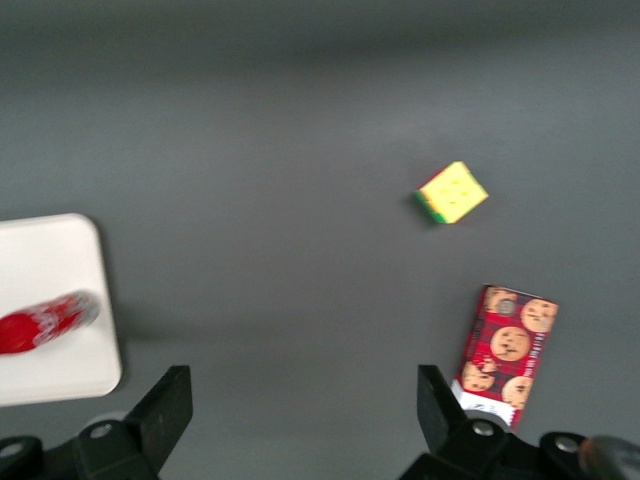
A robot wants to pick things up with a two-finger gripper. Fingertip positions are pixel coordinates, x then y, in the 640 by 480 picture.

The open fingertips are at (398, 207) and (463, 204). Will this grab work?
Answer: No

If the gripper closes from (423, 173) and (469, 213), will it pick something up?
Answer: Yes

